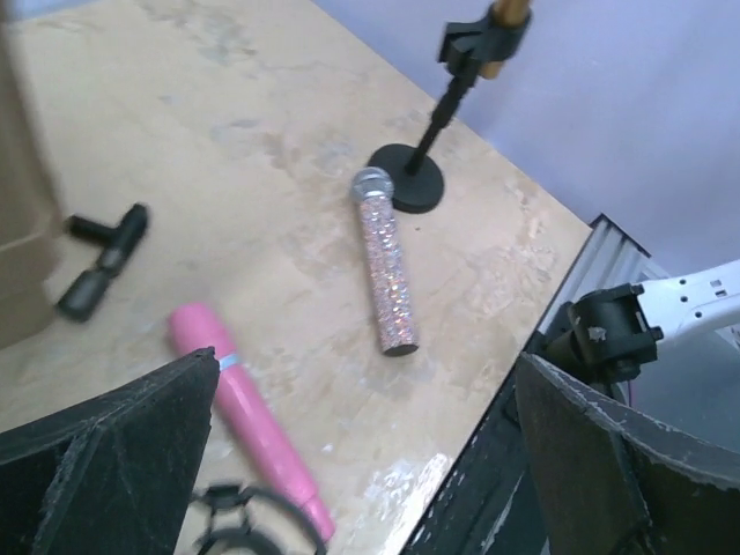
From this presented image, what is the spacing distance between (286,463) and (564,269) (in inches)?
18.42

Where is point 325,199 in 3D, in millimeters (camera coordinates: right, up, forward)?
(-54, 95, 613)

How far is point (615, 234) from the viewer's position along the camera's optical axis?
756 mm

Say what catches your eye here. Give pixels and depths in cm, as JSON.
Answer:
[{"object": "black stand", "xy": [411, 186], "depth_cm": 65.0}]

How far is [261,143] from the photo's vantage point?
2.053ft

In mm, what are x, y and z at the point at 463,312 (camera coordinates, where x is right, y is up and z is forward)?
(112, -42, 594)

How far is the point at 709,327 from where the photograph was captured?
0.439m

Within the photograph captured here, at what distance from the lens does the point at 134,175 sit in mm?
547

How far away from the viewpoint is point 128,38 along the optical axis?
643mm

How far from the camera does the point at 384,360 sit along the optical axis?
1.739 feet

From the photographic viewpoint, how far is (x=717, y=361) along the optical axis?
2.223 ft

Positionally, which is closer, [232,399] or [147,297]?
[232,399]

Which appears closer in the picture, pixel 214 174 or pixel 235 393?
pixel 235 393

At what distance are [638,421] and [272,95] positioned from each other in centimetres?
66.9

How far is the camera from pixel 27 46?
1.930ft

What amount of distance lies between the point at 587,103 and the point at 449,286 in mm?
340

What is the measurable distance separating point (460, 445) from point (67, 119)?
550 millimetres

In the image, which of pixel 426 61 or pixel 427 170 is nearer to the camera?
pixel 427 170
